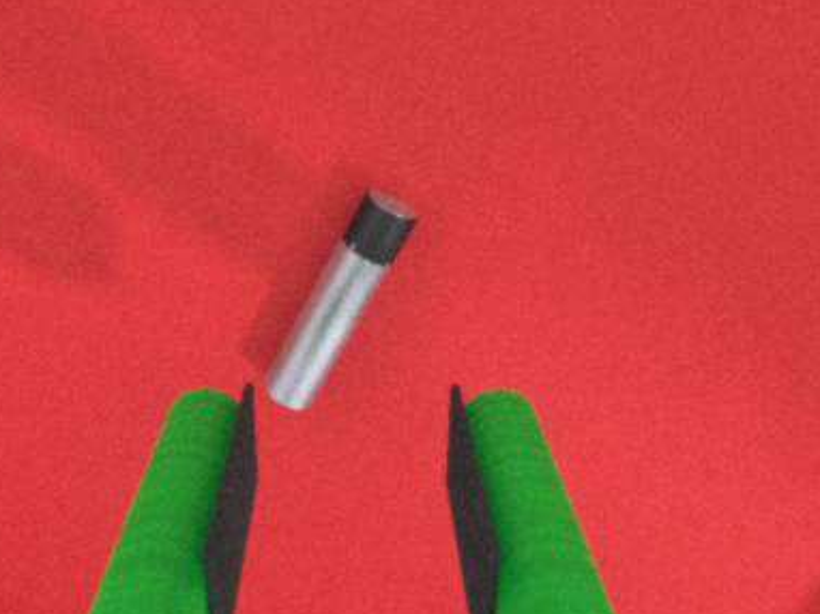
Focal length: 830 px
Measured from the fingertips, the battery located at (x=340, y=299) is 3 cm away.
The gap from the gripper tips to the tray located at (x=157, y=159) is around 6 cm.
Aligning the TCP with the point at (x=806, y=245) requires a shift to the right.
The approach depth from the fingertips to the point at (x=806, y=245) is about 4 cm.
